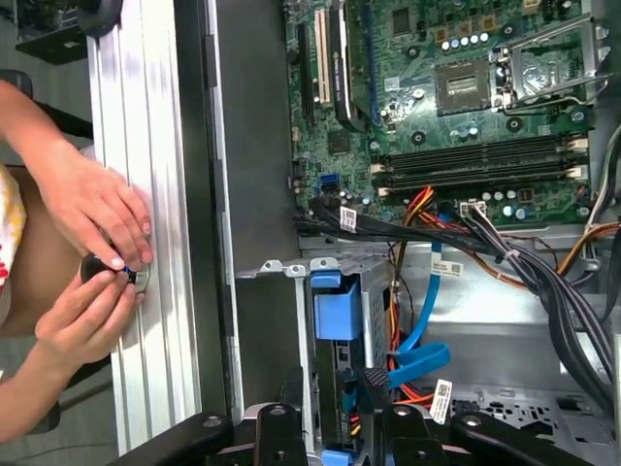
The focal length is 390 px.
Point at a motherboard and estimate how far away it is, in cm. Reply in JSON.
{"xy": [460, 97], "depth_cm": 31.9}
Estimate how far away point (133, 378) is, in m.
0.493
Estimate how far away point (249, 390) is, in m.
0.269
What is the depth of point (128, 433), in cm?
49.9
